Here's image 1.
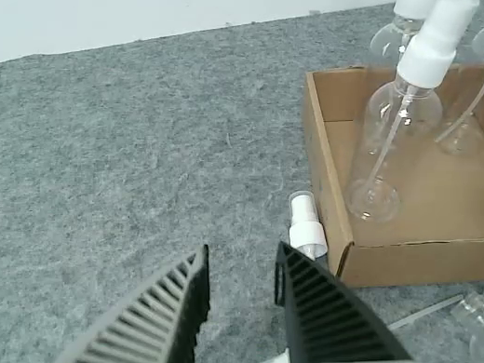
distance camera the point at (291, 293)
~11 cm
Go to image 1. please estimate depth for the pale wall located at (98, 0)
~43 cm
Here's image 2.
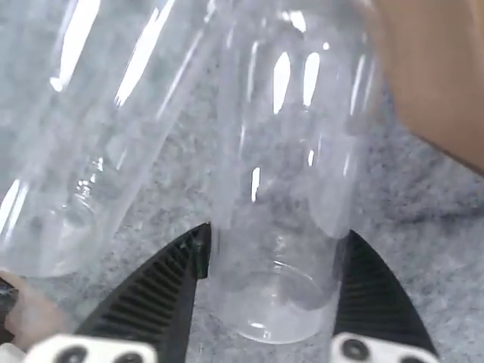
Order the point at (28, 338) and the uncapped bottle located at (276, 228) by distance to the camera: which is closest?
the uncapped bottle located at (276, 228)
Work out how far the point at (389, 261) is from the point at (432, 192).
~3 cm
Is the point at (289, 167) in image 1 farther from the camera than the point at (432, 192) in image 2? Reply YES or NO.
YES
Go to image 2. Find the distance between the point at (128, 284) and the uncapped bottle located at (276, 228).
~6 cm
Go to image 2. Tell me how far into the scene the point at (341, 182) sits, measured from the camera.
~13 cm
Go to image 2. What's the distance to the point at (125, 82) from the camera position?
~12 cm
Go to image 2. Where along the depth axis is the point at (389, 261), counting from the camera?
~14 cm
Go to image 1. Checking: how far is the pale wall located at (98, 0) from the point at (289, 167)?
~27 cm
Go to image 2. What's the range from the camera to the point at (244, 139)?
~12 cm
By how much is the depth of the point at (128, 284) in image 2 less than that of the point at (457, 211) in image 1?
20 cm
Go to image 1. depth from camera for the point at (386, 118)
~23 cm
